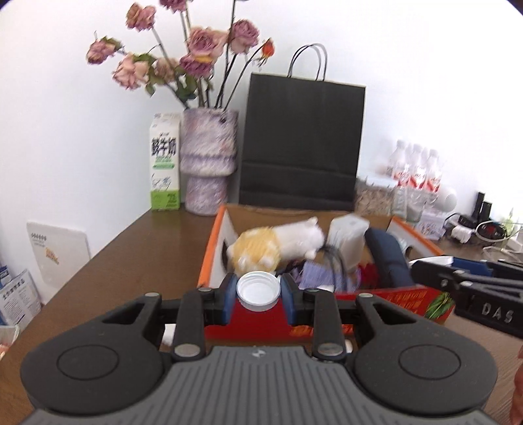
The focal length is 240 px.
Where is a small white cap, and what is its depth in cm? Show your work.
Position in the image: (258, 290)
Edge pixels: (258, 271), (258, 312)
Span in the image = 312 - 271 = 41 px
Physical span ≈ 2.4 cm
Depth = focal length × physical span / span in the image = 240 × 2.4 / 41 = 14.0 cm
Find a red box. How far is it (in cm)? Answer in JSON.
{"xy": [261, 319], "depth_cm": 21.9}
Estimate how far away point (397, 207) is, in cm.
51.4
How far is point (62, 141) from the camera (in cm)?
60.6
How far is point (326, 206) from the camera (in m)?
0.532
